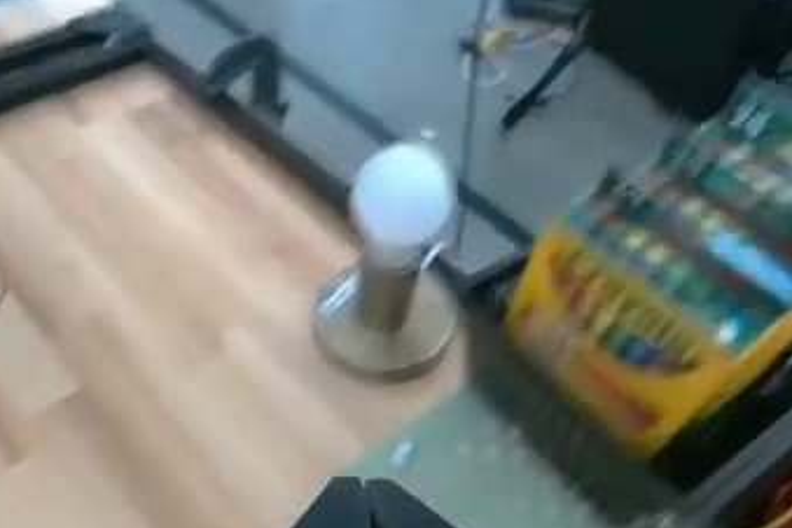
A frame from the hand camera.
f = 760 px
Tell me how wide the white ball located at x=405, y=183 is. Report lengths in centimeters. 5.9 centimeters
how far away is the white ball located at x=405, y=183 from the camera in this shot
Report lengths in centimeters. 42.5 centimeters
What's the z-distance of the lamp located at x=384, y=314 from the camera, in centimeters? 50.6 centimeters
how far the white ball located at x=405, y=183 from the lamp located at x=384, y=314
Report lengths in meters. 0.105 meters
